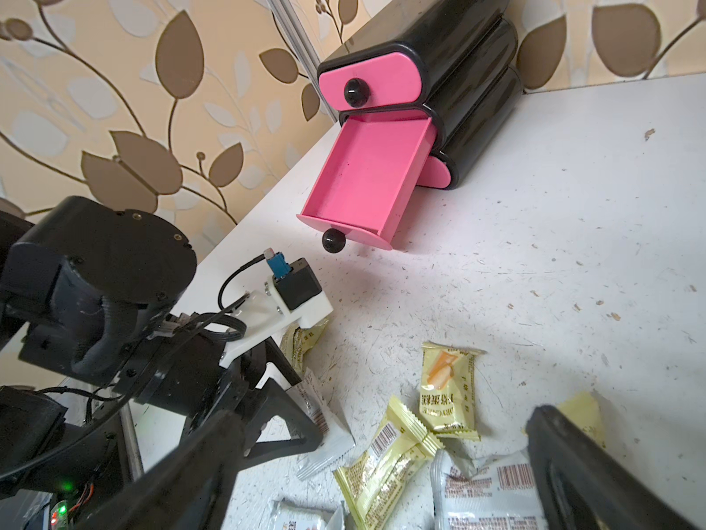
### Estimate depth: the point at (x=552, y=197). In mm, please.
312

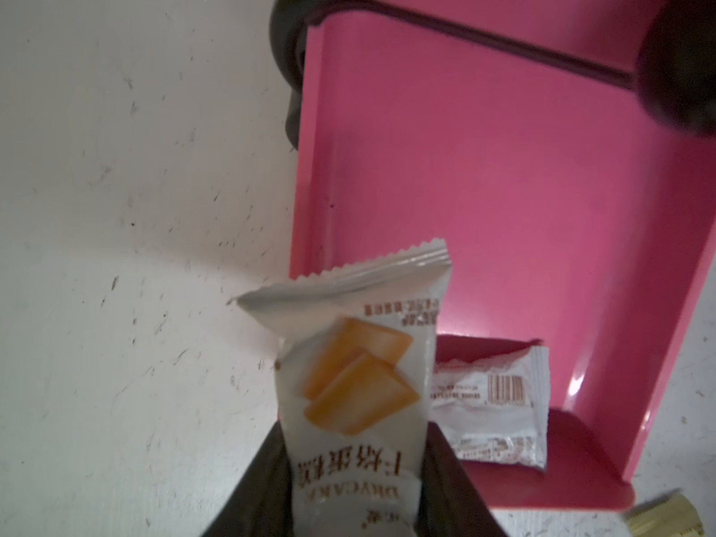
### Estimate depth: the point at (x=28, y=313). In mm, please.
169

